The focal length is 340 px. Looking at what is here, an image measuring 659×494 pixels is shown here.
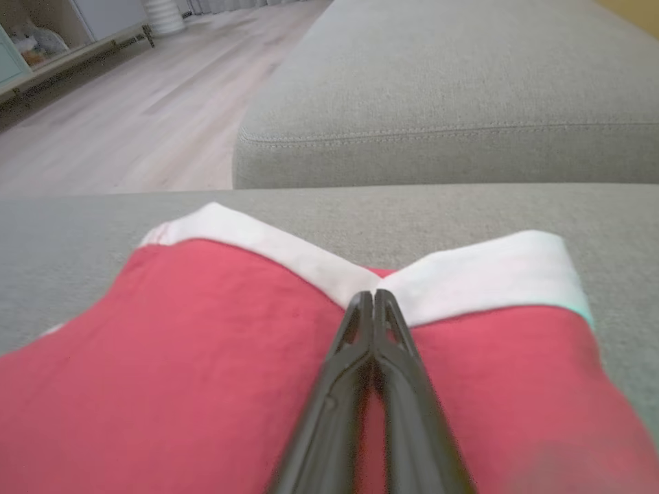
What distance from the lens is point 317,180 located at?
1.205ft

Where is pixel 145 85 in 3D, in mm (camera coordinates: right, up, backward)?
(-926, 814, -1870)

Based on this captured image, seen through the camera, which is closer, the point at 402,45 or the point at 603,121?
the point at 603,121

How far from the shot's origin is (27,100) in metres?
2.096

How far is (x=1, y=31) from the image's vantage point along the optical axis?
169.5cm

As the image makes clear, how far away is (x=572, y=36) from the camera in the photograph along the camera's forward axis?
1.246 ft

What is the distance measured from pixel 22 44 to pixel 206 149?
5.203 feet

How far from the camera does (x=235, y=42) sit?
2260 millimetres

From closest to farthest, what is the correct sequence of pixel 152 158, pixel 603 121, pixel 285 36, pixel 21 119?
1. pixel 603 121
2. pixel 152 158
3. pixel 21 119
4. pixel 285 36

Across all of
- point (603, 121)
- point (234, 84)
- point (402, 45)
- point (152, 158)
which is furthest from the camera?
point (234, 84)

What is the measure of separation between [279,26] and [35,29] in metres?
1.360

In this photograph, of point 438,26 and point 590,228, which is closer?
point 590,228

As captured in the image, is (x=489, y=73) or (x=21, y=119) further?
(x=21, y=119)

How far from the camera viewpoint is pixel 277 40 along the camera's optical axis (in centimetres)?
211.0

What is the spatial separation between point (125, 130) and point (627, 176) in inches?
64.12

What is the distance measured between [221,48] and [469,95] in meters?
2.283

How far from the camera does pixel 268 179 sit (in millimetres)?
384

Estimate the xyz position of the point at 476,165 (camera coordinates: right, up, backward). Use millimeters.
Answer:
(144, 80, -323)

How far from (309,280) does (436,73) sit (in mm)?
333

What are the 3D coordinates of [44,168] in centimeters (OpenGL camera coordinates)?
(-102.2, 28.0, -132.8)

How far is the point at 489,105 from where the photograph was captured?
1.055 ft

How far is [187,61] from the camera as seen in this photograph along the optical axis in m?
2.098

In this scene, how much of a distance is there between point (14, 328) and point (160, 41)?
10.147 ft
